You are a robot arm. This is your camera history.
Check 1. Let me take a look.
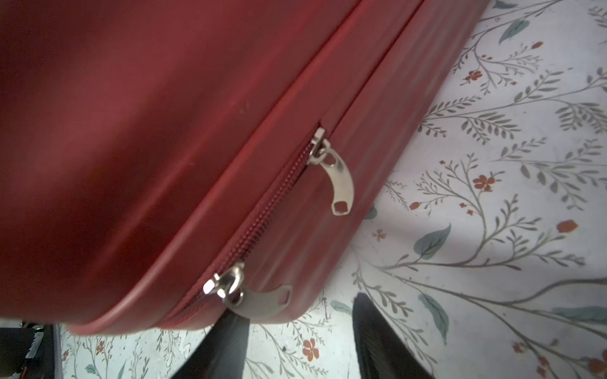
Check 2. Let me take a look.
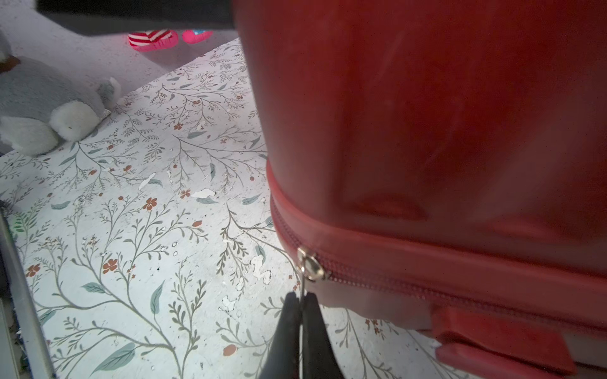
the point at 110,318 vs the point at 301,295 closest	point at 301,295
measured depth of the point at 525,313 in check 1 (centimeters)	12.4
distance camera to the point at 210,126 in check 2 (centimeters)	38.0
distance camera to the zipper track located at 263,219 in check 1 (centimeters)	8.0
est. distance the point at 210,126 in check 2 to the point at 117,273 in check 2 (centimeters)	24.4
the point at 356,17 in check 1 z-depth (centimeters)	7.9
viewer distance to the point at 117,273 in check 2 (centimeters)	22.8
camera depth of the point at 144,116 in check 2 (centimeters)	42.7
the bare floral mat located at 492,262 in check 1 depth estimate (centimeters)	14.1
